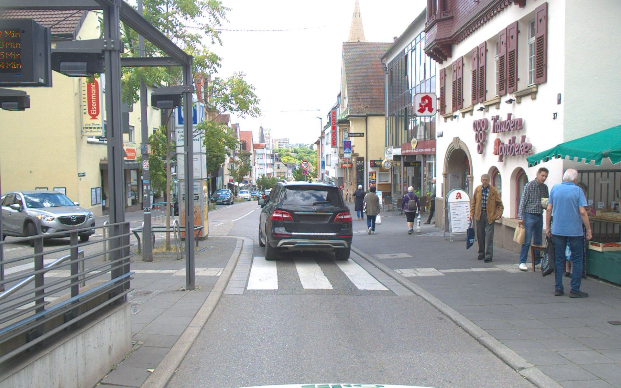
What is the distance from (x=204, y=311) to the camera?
6.72 metres

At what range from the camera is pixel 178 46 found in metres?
7.04

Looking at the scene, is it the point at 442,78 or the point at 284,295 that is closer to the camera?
the point at 284,295

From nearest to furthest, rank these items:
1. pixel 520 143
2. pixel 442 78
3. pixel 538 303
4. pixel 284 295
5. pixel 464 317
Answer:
pixel 464 317 → pixel 538 303 → pixel 284 295 → pixel 520 143 → pixel 442 78

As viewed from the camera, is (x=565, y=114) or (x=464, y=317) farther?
(x=565, y=114)

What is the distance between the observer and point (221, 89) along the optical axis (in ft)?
45.3

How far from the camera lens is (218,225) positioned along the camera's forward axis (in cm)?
2365

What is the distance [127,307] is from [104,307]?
1.52ft

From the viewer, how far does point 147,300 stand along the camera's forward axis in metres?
7.14

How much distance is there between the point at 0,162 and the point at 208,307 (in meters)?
24.5

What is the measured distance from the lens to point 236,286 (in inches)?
340

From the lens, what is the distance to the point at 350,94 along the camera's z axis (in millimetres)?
46582

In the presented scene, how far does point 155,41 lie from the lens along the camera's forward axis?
6286 mm

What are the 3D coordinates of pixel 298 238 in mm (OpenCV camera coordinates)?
(-348, 943, 10776)

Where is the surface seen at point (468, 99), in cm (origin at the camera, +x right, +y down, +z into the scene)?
(472, -268, 1613)

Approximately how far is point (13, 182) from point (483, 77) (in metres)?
23.5

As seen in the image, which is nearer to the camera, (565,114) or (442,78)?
(565,114)

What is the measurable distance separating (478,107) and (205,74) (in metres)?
7.93

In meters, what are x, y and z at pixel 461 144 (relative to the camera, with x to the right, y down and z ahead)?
(4.57, -1.39, 16.32)

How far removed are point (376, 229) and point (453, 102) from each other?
4986 millimetres

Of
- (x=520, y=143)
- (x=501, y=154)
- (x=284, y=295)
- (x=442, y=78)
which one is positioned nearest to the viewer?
(x=284, y=295)

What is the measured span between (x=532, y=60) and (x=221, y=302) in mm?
8942

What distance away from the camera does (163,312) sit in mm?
6442
